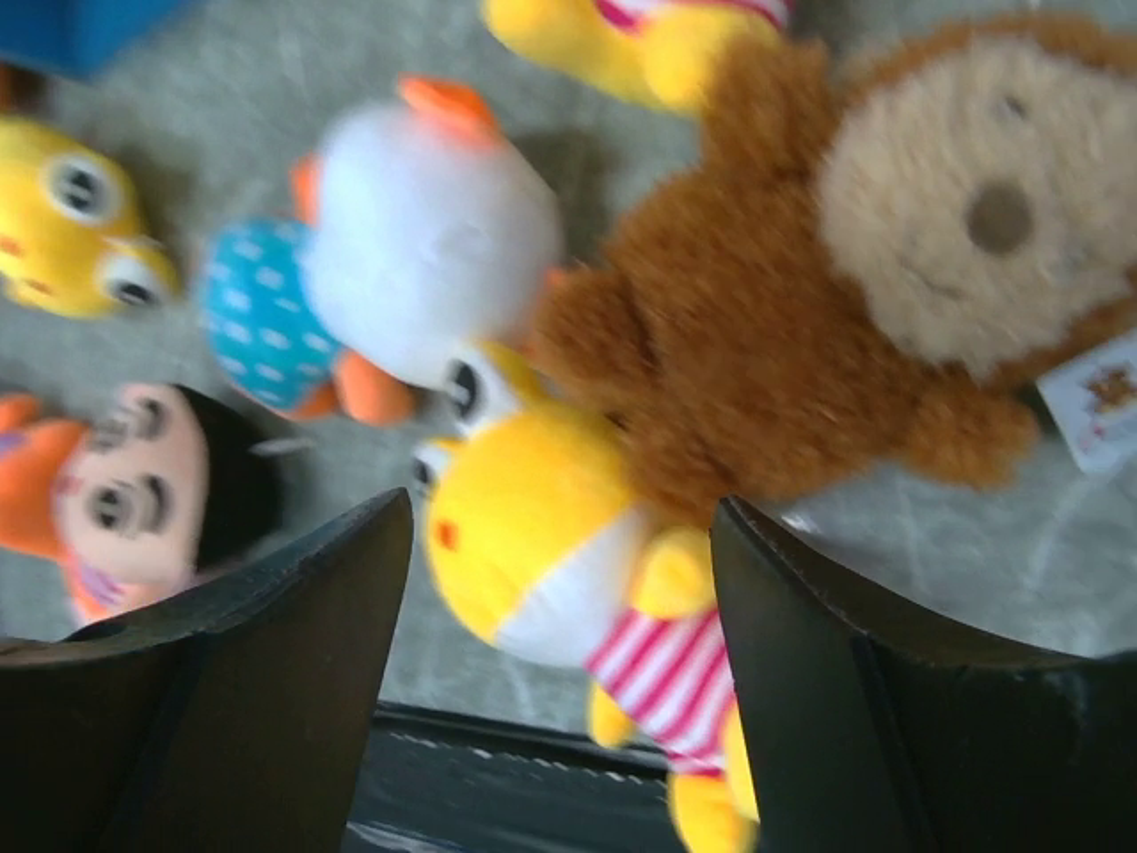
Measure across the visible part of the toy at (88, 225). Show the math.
Actual size ≈ 10.5 cm
Opposite edges: (88, 150), (88, 317)
Size in the image = 317 - 150 = 167 px
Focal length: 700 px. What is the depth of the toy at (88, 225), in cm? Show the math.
Depth = focal length × actual size / size in the image = 700 × 10.5 / 167 = 44.0 cm
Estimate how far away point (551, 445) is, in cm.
24.2
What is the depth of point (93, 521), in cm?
36.2
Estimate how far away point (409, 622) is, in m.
0.39
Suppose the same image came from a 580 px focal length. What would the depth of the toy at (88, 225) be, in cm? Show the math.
Depth = focal length × actual size / size in the image = 580 × 10.5 / 167 = 36.5 cm
